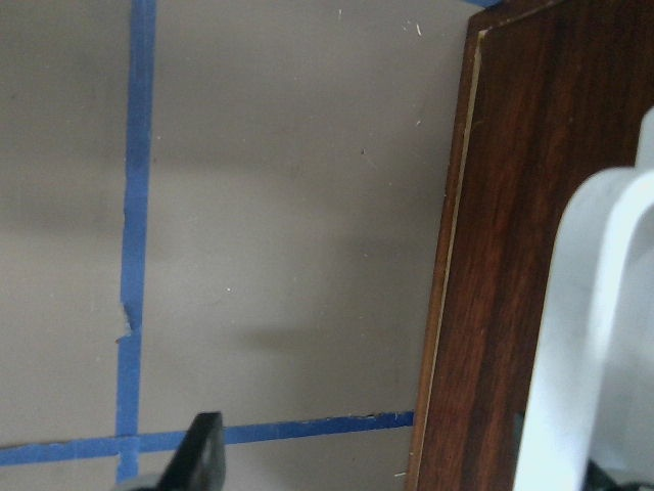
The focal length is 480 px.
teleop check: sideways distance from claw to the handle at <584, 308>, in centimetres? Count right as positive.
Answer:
+5.5
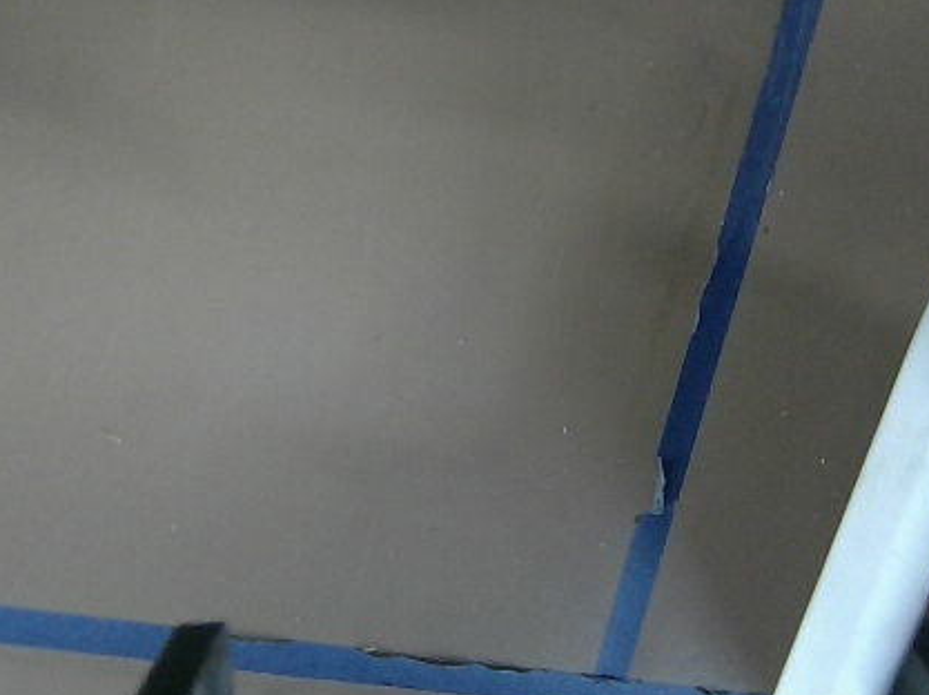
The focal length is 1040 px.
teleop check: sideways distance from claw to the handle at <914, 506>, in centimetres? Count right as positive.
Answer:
+4.7
